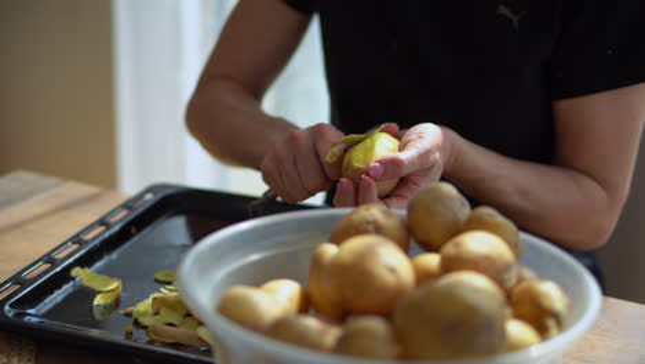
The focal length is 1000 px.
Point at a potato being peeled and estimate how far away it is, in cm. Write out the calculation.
Position in the image: (368, 156)
Edge pixels: (354, 185), (386, 133)
Span in the image = sqrt((386 - 354)^2 + (185 - 133)^2) = 61 px
True span: about 6.3 cm
Depth = focal length * true span / span in the image = 1000 * 6.3 / 61 = 103.3 cm
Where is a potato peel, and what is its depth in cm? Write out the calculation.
Position in the image: (95, 280)
Edge pixels: (70, 272), (119, 288)
Span in the image = sqrt((119 - 70)^2 + (288 - 272)^2) = 52 px
True span: about 5.2 cm
Depth = focal length * true span / span in the image = 1000 * 5.2 / 52 = 100.0 cm
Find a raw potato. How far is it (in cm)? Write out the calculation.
Position in the image: (452, 317)
Edge pixels: (394, 328), (506, 308)
Span in the image = sqrt((506 - 394)^2 + (328 - 308)^2) = 114 px
True span: about 7.6 cm
Depth = focal length * true span / span in the image = 1000 * 7.6 / 114 = 66.7 cm
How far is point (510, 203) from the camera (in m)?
1.247
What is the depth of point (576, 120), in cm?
123.8
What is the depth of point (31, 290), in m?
0.989
